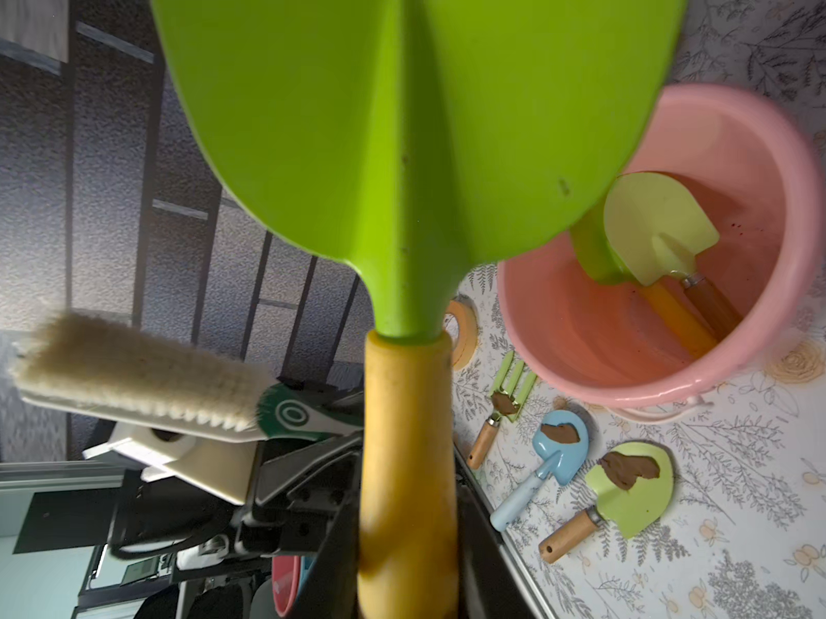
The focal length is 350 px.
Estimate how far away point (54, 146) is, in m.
0.424
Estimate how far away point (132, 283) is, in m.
0.529
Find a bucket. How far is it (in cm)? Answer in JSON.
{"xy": [587, 334], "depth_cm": 36.2}
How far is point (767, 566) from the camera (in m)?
0.283
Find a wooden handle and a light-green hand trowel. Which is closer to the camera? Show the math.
Wooden handle: pixel (573, 532), depth ≈ 40.3 cm
Light-green hand trowel: pixel (415, 134), depth ≈ 5.5 cm
Depths: 5.5 < 40.3
Closer to the camera: light-green hand trowel
